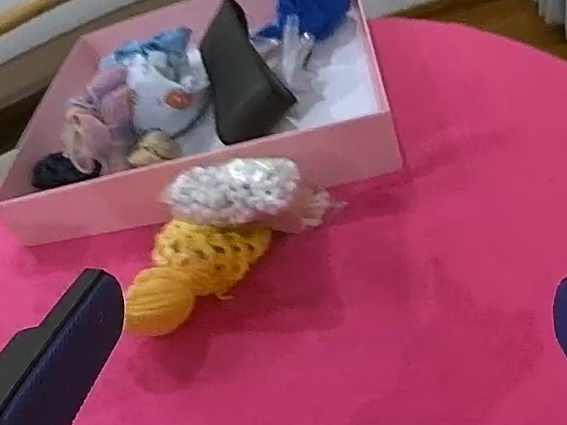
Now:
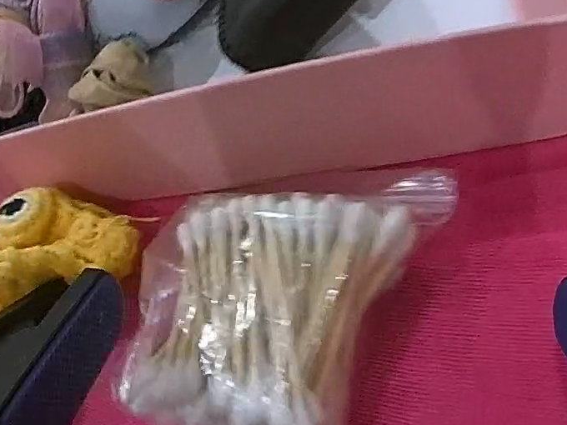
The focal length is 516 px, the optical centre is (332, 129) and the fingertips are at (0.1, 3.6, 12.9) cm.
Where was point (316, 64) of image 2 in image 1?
[264, 141]
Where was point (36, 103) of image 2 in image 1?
[95, 168]
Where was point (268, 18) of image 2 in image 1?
[242, 121]
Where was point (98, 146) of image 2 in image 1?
[138, 192]
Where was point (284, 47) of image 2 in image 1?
[251, 135]
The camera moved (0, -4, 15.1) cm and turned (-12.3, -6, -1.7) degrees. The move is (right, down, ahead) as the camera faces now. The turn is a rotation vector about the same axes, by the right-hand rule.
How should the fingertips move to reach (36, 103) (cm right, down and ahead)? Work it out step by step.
Same point in image 1: (95, 168)
Lens distortion: too large to triangulate
Estimated depth ≈ 20.0 cm
Right of the camera ≈ -13.0 cm
Down from the camera ≈ -1.1 cm
Offset = (right, down, depth) - fingertips = (-13.0, -1.1, 20.0) - (0.1, 3.6, 12.9) = (-13.1, -4.7, 7.1) cm
Would the fingertips close on that exact spot? no
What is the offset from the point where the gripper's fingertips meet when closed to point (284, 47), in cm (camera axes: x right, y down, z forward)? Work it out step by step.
Same point in image 1: (251, 135)
Lens distortion: small
Corrected for the turn = (251, 135) rotated by (12.3, 6, 1.7) degrees = (306, 22)
Disparity in y = 22 - 47 = -25 px
Pixels from centre = 22 - 129 = -107 px
Depth = (focal length × move down - pixels from centre × move ahead) / disparity = (516 × (-4) - (-107) × 15.1) / (-25) = (-2064 - (-1615.7)) / (-25) = -448.3 / (-25) = 17.9 cm
Right of the camera = (x - centre x) × depth / focal length = (284 - 332) × 17.9 / 516 = -1.7 cm
Down from the camera = (y - centre y) × depth / focal length = (47 - 129) × 17.9 / 516 = -2.8 cm
Offset = (right, down, depth) - fingertips = (-1.7, -2.8, 17.9) - (0.1, 3.6, 12.9) = (-1.8, -6.4, 5.0) cm
Would the fingertips close on that exact spot? no
